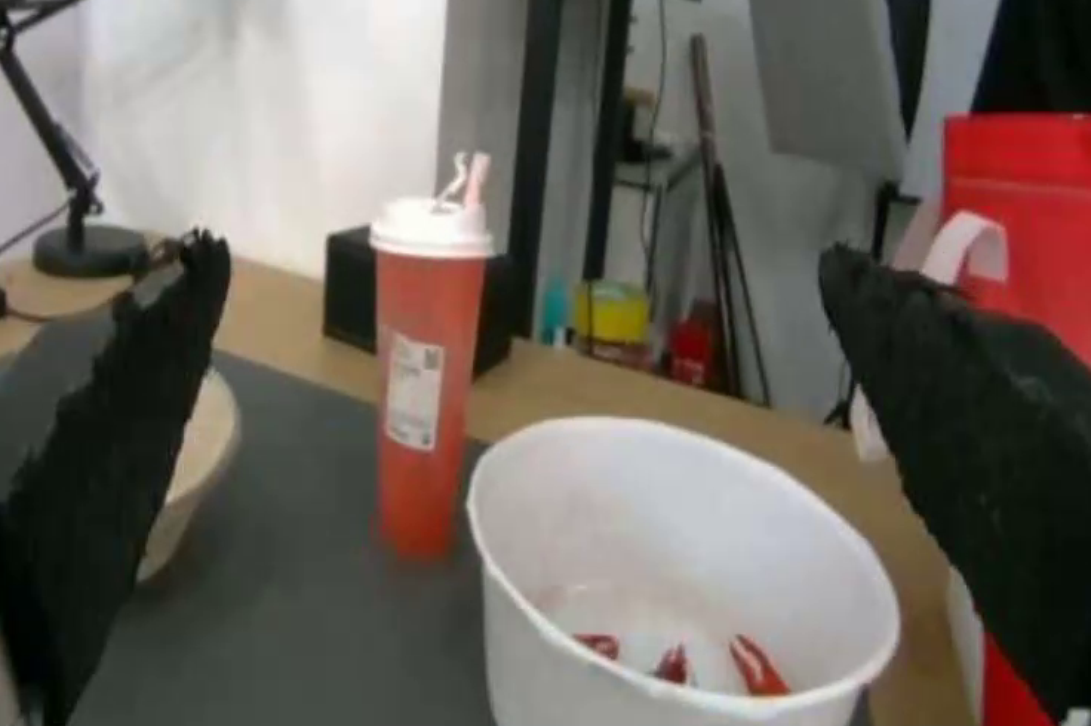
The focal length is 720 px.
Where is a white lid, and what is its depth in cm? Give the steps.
Location: (411, 225)
Endpoints: (384, 206), (482, 206)
Size in the image = 482 − 384 = 98 px
True size ≈ 7.1 cm
Distance = focal length × true size / size in the image = 720 × 7.1 / 98 = 52.2 cm
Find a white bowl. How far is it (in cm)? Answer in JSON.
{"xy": [644, 534], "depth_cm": 50.5}
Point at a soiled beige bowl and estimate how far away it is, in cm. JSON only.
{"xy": [214, 430], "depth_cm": 52.1}
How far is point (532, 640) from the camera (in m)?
0.337
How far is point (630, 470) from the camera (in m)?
0.513
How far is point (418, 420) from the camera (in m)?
0.501
